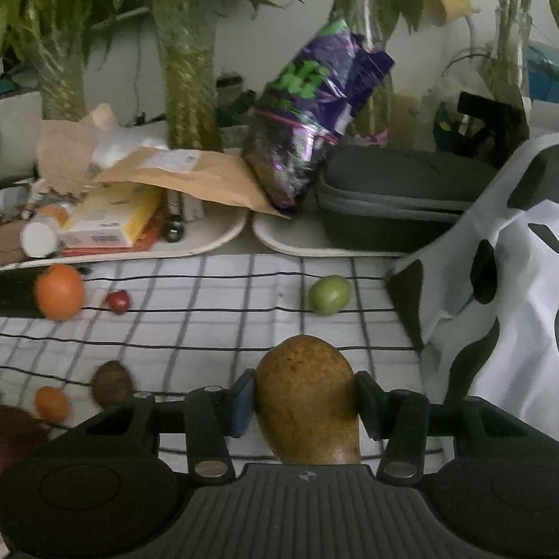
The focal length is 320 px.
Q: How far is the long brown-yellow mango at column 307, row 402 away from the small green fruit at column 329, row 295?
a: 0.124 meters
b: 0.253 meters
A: a: 0.124 meters
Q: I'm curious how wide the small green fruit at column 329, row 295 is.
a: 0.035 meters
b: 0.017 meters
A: a: 0.035 meters
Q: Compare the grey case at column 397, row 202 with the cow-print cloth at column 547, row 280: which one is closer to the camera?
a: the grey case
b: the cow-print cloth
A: b: the cow-print cloth
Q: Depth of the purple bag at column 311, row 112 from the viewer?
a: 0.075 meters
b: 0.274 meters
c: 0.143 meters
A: b: 0.274 meters
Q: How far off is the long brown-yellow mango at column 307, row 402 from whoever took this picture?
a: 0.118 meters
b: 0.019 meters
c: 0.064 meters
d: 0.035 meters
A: a: 0.118 meters
